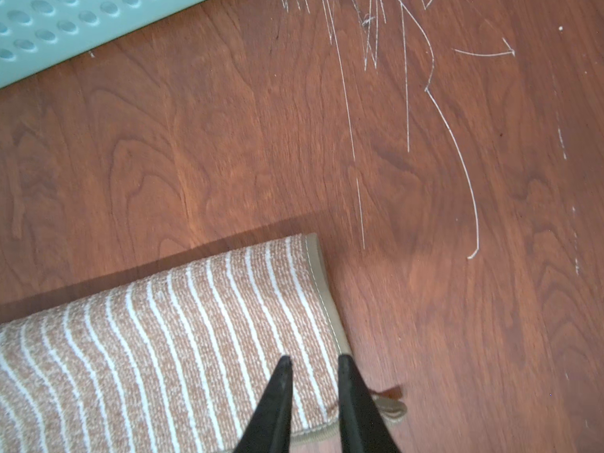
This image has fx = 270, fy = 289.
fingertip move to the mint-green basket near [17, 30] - Left 18.6 centimeters, up 11.4 centimeters, forward 12.8 centimeters
